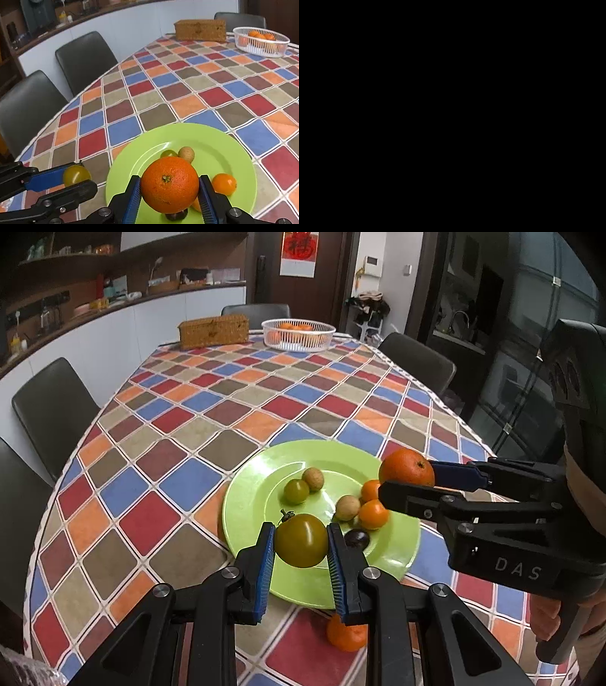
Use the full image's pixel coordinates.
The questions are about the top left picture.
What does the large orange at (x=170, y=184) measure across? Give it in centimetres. 4.1 centimetres
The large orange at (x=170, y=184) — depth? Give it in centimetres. 10.4 centimetres
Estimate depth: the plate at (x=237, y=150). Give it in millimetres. 258 millimetres
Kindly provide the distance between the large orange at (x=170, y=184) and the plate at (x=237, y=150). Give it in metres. 0.187 metres
